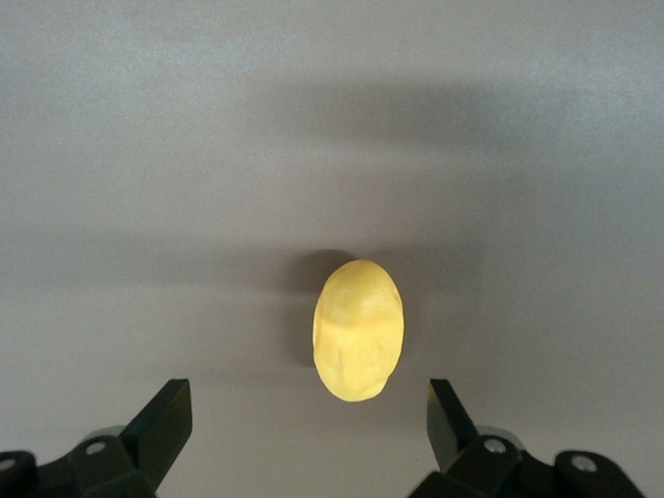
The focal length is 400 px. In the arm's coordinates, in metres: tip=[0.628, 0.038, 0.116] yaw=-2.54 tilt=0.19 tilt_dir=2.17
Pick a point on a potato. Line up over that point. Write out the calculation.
Potato: at (358, 329)
Spot straight below the gripper: (316, 335)
Offset right in the picture ≈ 0.023 m
Offset up in the picture ≈ 0.009 m
Picture right, in the arm's axes = (cos(yaw), sin(yaw)) = (cos(-2.54), sin(-2.54)) = (-0.824, -0.566)
Picture up, in the arm's axes = (-sin(yaw), cos(yaw)) = (0.566, -0.824)
Move = offset right · picture right + offset up · picture up = 0.023 · (-0.824, -0.566) + 0.009 · (0.566, -0.824) = (-0.014, -0.020) m
Goal = tip + move = (0.628, 0.038) + (-0.014, -0.020) = (0.614, 0.018) m
Distance to move = √((-0.014)² + (-0.020)²) = 0.024 m
Already lined up (within 0.02 m)? 0.024 ≥ 0.02, so no
